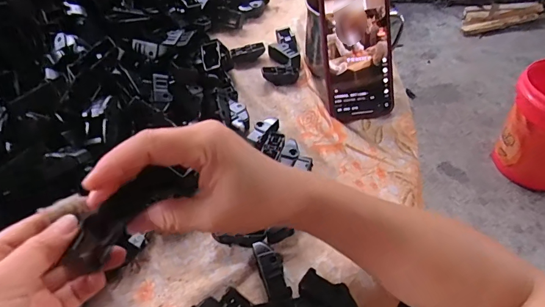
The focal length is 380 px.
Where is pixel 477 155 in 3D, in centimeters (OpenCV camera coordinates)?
(68.3, 0.7, 123.9)

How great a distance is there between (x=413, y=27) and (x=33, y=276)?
4.872 feet

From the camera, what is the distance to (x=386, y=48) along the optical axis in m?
0.400

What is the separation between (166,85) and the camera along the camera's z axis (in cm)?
39.8

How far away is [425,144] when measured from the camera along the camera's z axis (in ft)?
4.062

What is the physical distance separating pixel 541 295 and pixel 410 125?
0.198m

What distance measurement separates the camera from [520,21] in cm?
123.5

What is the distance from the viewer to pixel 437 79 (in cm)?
136.2

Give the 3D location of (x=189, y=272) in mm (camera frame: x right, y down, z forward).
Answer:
(-67, 97, 324)

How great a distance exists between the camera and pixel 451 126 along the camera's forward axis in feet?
4.193

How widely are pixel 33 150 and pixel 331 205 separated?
268 millimetres

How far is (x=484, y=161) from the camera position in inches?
48.27

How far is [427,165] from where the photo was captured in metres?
1.202

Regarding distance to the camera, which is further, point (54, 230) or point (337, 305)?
point (337, 305)

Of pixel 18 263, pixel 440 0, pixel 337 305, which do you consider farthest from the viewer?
pixel 440 0

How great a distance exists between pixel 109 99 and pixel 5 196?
0.362 ft

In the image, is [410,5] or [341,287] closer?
[341,287]

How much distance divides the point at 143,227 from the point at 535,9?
1.407 meters

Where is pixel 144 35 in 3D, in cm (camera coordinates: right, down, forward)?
(-16.0, -14.9, 48.8)

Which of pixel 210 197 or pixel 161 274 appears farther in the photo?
pixel 161 274

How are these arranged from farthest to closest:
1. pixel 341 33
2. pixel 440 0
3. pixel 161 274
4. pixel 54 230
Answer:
pixel 440 0 > pixel 341 33 > pixel 161 274 > pixel 54 230

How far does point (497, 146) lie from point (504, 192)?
150 mm

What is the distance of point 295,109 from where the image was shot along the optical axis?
436 millimetres
